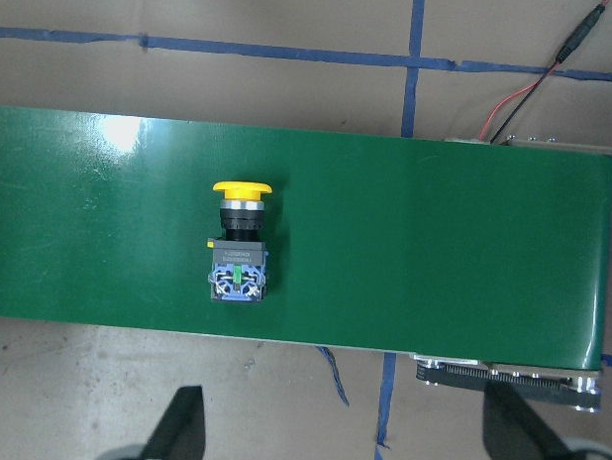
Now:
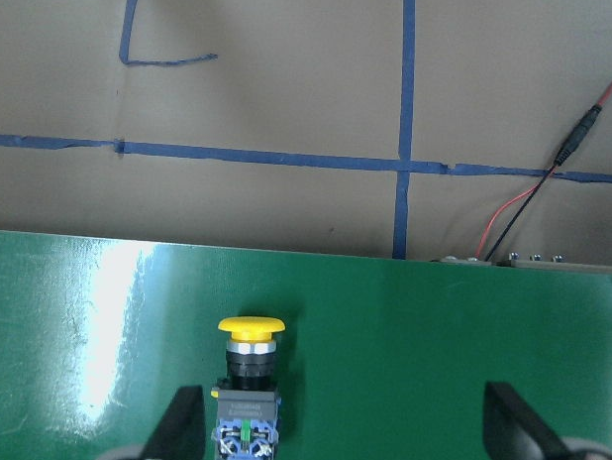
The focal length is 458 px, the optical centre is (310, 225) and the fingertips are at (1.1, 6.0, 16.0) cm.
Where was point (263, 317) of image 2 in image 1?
[254, 182]
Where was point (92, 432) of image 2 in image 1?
[104, 284]
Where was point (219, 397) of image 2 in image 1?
[214, 246]
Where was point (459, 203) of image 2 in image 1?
[465, 97]
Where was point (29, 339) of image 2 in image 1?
[45, 204]
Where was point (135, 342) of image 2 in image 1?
[139, 207]
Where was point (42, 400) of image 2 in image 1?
[59, 256]
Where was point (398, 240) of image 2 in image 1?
[406, 130]
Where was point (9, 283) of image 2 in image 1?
[24, 154]
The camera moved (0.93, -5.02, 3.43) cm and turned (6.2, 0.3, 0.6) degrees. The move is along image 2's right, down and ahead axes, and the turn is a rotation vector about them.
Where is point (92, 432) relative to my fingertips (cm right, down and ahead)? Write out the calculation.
In image 1: (104, 284)
Lens distortion: small
Corrected for the turn = (104, 284) rotated by (-6.2, -0.3, -0.6) degrees = (98, 338)
Shift in y = 338 - 432 = -94 px
Pixels from centre = 338 - 225 = 113 px
Depth = (focal length × move down - pixels from centre × move ahead) / shift = (458 × (-5.02) - 113 × 3.43) / (-94) = (-2299.16 - 387.59) / (-94) = -2686.75 / (-94) = 28.6 cm
Right of the camera = (x - centre x) × depth / focal length = (92 - 310) × 28.6 / 458 = -13.6 cm
Down from the camera = (y - centre y) × depth / focal length = (432 - 225) × 28.6 / 458 = 12.9 cm
Offset = (right, down, depth) - fingertips = (-13.6, 12.9, 28.6) - (1.1, 6.0, 16.0) = (-14.7, 6.9, 12.6) cm
Is that point where the fingertips would close? no
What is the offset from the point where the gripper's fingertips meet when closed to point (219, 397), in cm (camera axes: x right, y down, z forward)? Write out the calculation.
In image 1: (214, 246)
Lens distortion: small
Corrected for the turn = (214, 246) rotated by (-6.2, -0.3, -0.6) degrees = (211, 297)
Shift in y = 297 - 397 = -100 px
Pixels from centre = 297 - 225 = 72 px
Depth = (focal length × move down - pixels from centre × move ahead) / shift = (458 × (-5.02) - 72 × 3.43) / (-100) = (-2299.16 - 246.96) / (-100) = -2546.12 / (-100) = 25.5 cm
Right of the camera = (x - centre x) × depth / focal length = (219 - 310) × 25.5 / 458 = -5.1 cm
Down from the camera = (y - centre y) × depth / focal length = (397 - 225) × 25.5 / 458 = 9.6 cm
Offset = (right, down, depth) - fingertips = (-5.1, 9.6, 25.5) - (1.1, 6.0, 16.0) = (-6.2, 3.6, 9.5) cm
Is that point where the fingertips would close? no
